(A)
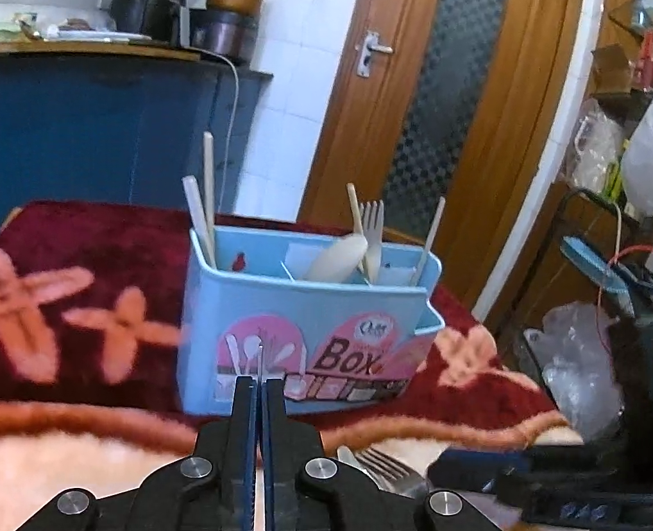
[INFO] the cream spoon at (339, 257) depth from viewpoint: 9 inches
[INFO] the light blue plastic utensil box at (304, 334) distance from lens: 9 inches
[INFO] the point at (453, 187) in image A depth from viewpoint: 59 inches
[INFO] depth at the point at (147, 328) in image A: 11 inches
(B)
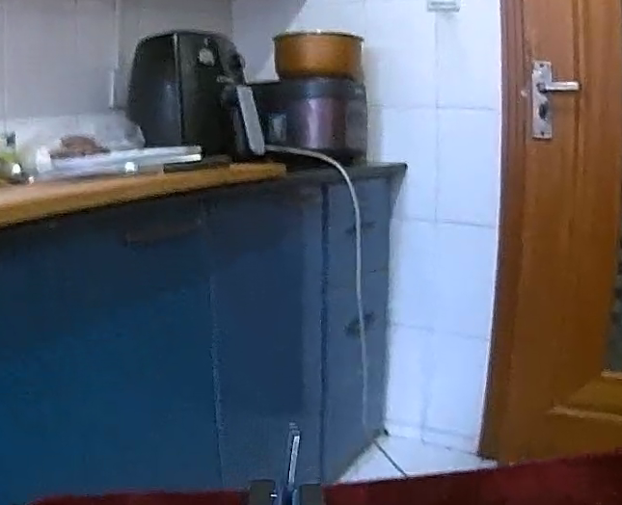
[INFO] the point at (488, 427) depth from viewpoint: 60 inches
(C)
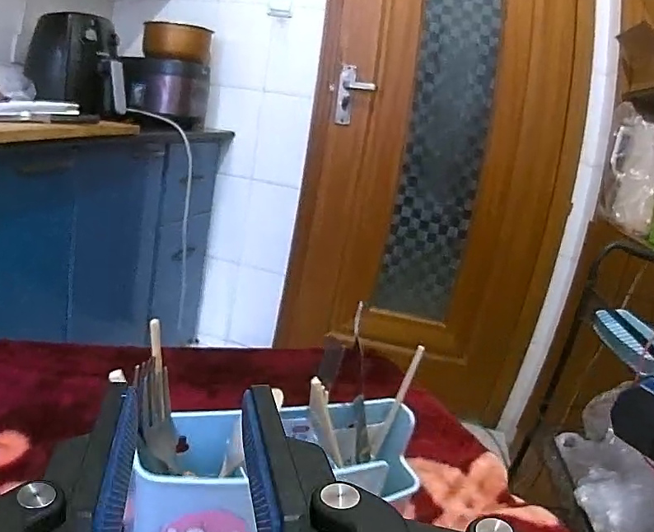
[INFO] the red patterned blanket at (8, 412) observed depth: 15 inches
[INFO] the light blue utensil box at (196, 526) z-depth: 10 inches
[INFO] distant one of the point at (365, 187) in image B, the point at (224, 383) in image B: the point at (365, 187) in image B
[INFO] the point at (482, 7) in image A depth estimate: 47 inches
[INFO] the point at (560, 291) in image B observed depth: 52 inches
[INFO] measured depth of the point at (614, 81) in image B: 47 inches
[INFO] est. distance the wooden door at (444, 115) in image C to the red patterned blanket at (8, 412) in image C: 55 inches
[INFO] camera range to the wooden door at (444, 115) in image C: 58 inches
